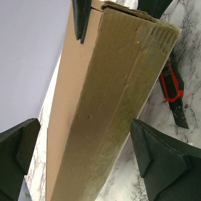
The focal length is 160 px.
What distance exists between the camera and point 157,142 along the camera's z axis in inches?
3.81

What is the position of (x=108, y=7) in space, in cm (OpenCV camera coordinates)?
(0.5, -5.9, 10.5)

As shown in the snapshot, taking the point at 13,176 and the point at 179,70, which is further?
the point at 179,70

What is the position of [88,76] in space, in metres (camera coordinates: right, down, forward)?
(-0.009, -0.018, 0.124)

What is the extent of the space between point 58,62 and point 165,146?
60.8 cm

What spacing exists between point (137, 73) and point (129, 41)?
0.03 metres

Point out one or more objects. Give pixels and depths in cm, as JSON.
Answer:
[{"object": "red utility knife", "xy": [172, 92], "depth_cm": 26.4}, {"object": "box", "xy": [111, 96], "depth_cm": 13.5}]

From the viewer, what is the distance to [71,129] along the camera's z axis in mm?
146

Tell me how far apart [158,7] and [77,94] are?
0.11 meters

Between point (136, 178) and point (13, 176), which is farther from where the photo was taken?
point (136, 178)

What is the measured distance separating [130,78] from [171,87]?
0.16 metres

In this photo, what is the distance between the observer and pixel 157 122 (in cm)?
29.1

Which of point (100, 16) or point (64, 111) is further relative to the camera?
point (64, 111)

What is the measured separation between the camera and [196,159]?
62 mm

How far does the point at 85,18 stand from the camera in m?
0.14

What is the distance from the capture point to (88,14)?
0.442 ft

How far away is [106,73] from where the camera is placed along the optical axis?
125 millimetres

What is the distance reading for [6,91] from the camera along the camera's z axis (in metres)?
0.57
